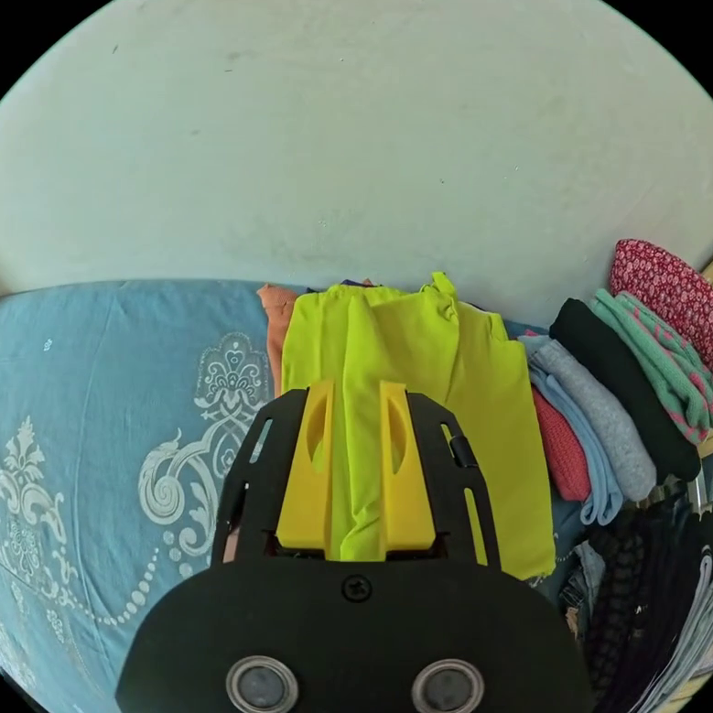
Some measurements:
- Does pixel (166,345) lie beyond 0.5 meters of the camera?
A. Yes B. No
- B.
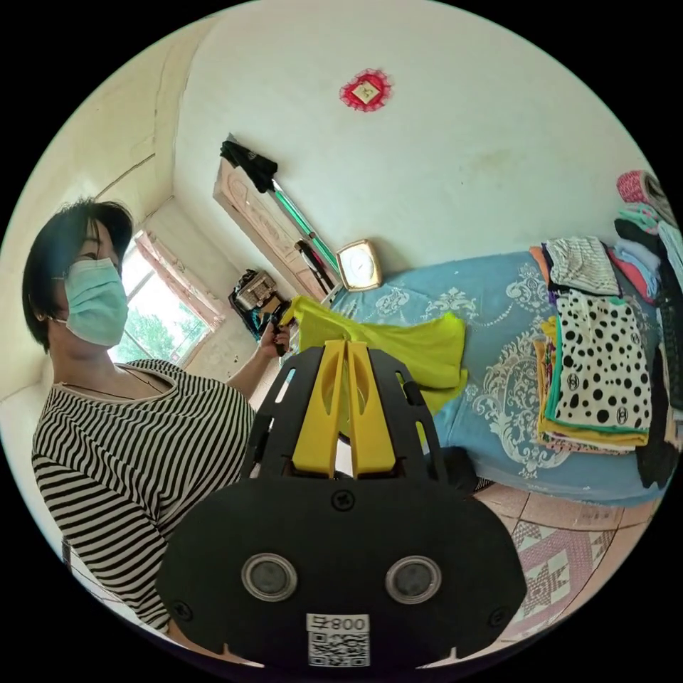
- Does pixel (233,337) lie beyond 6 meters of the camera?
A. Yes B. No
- B.
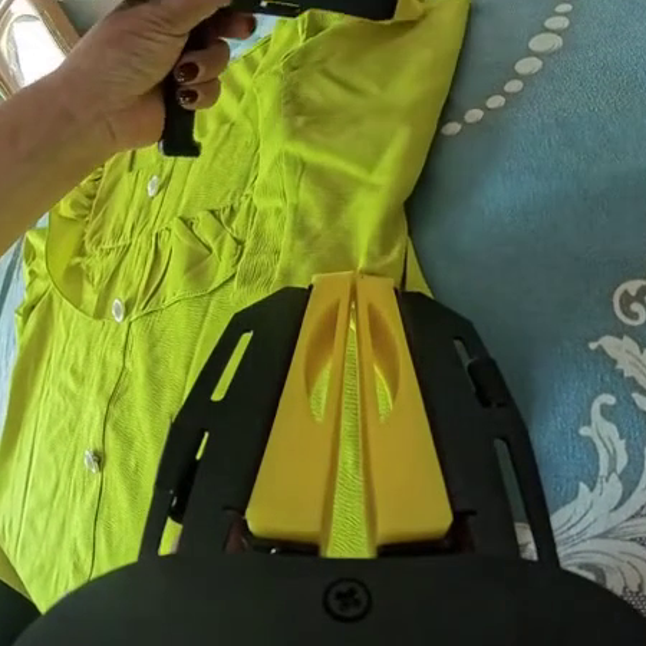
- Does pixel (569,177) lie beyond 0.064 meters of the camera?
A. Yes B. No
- A.
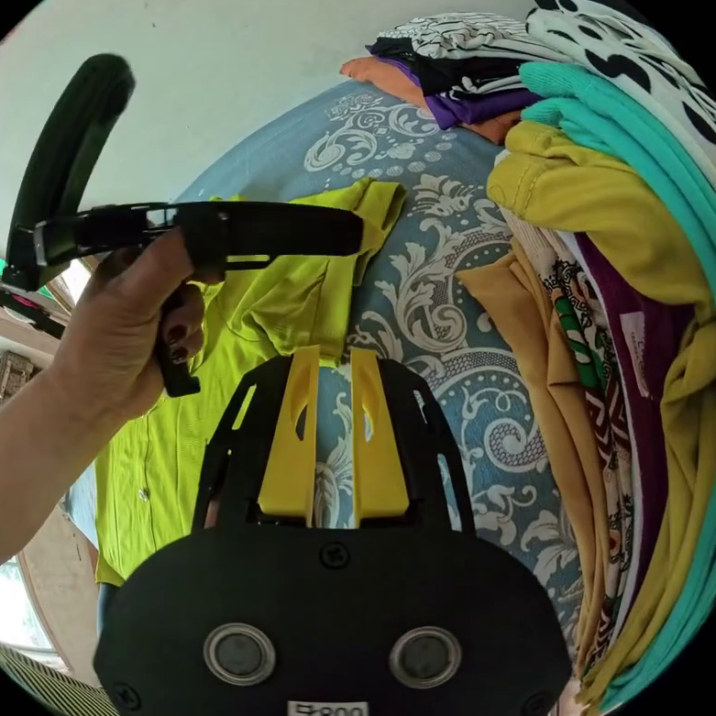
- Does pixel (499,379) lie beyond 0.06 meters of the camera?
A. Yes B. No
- A.
